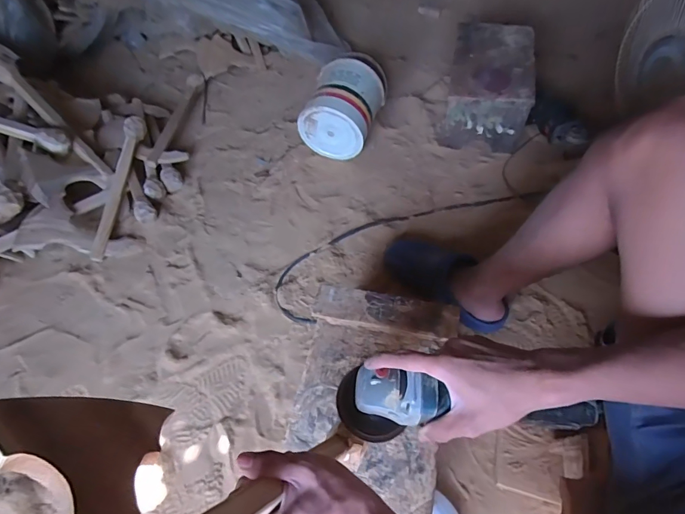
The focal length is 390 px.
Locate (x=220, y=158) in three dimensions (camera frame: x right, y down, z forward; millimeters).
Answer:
(-339, -272, 1092)

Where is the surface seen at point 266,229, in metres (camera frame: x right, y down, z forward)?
(-0.183, -0.066, 0.953)

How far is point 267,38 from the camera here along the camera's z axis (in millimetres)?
1129

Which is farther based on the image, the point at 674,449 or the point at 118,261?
the point at 118,261

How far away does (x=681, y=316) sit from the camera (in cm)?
38.0

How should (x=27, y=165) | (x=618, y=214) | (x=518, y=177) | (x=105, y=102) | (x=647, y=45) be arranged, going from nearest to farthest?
(x=618, y=214)
(x=647, y=45)
(x=27, y=165)
(x=518, y=177)
(x=105, y=102)

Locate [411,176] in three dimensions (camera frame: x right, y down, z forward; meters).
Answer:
(0.178, -0.208, 1.015)

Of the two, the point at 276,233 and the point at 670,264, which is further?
the point at 276,233

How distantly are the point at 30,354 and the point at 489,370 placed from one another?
908 millimetres

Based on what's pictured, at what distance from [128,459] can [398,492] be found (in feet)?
1.138

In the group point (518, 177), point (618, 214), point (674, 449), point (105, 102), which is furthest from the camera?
point (105, 102)

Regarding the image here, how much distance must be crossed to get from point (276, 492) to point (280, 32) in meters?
1.139

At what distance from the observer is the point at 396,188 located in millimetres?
1001

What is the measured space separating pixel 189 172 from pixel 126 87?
1.394 ft

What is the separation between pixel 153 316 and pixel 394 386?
2.062 ft

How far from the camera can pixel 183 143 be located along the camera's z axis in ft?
3.585

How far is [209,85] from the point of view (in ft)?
3.924

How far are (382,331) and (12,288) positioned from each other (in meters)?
0.853

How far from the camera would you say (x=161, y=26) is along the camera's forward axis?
1145mm

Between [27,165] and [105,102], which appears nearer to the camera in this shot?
[27,165]

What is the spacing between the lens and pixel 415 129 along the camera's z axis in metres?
1.122

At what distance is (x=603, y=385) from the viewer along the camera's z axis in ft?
1.156

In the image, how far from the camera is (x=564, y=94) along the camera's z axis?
117.9 centimetres
